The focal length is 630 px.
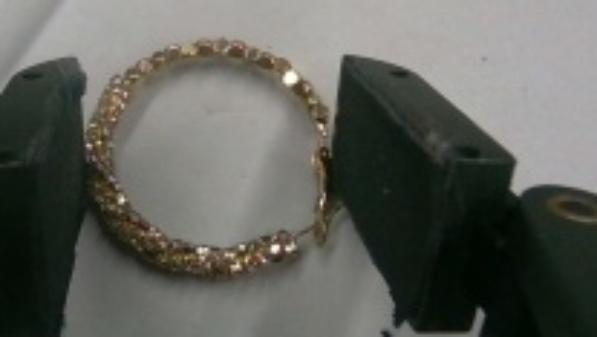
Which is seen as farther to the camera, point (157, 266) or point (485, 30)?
point (485, 30)

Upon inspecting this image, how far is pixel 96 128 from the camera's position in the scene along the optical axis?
0.333 ft

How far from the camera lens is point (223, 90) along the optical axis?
0.114 metres

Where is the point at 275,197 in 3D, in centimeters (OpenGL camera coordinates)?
(-0.4, -0.5, -10.7)

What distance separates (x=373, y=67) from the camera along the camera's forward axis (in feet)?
0.303

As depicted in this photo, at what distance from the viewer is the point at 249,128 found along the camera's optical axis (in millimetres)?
112

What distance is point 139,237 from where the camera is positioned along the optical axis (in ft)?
0.322

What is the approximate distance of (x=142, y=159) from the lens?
10.6cm

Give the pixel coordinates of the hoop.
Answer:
[209,162]

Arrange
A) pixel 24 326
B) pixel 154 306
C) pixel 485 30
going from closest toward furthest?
pixel 24 326 → pixel 154 306 → pixel 485 30

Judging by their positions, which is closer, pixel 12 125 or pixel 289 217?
pixel 12 125

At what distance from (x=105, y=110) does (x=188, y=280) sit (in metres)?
0.032

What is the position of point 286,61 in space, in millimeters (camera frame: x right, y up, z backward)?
(-3, 20, -116)

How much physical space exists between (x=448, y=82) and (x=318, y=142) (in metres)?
0.028

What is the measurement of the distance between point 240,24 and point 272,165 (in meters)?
0.030

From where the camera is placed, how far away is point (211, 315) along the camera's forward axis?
0.322 ft

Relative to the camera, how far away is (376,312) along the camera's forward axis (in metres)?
0.103
